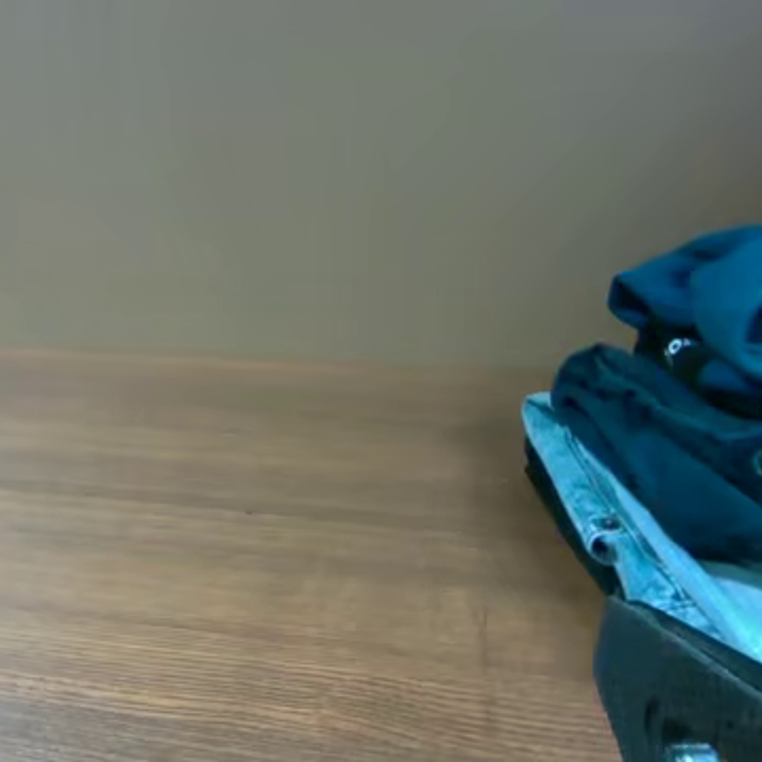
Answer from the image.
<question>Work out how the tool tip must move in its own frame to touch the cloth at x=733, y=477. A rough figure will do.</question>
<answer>Right 0.20 meters, then down 0.09 meters, then forward 0.18 meters</answer>
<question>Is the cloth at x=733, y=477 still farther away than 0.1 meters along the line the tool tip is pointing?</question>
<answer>Yes</answer>
